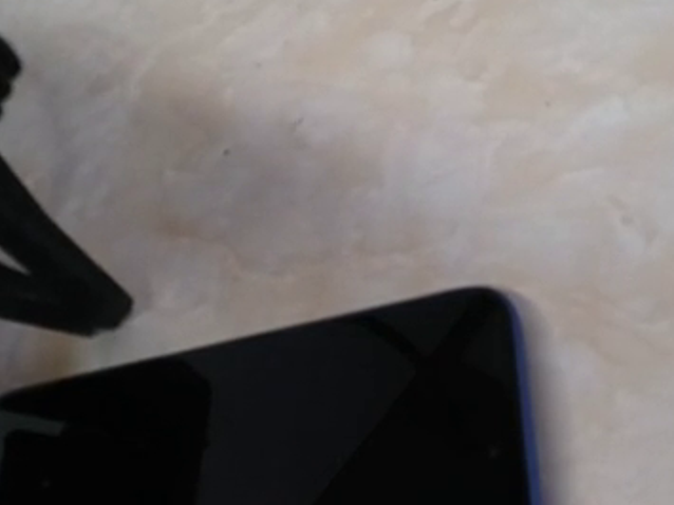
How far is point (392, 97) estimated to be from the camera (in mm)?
279

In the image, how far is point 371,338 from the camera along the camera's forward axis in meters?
0.21

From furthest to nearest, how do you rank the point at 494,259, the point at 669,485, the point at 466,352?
the point at 494,259 → the point at 466,352 → the point at 669,485

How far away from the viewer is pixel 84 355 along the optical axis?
0.849ft

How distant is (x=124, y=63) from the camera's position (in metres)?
0.34

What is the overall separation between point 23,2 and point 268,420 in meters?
0.28

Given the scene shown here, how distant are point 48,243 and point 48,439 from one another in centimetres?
4.8

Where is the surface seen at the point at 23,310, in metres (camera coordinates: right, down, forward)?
(-0.084, 0.015, 0.255)

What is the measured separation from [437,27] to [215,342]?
0.12 metres

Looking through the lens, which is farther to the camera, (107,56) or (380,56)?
(107,56)

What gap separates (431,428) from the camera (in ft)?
0.64

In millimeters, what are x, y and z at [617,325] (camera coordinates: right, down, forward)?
(61, 16, 204)

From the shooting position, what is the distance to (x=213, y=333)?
246 mm

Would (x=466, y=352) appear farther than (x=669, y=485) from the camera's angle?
Yes

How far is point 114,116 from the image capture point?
0.33m

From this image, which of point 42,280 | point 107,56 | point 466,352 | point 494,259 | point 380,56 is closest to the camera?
point 466,352

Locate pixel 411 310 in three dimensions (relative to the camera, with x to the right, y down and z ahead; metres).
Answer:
(0.017, 0.013, 0.215)

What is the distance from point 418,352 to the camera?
8.15 inches

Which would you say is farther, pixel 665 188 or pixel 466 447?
pixel 665 188

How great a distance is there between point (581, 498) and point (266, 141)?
149 mm

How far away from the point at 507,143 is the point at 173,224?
0.10 meters

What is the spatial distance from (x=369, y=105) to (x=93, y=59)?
12.8cm

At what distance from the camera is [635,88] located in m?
0.25
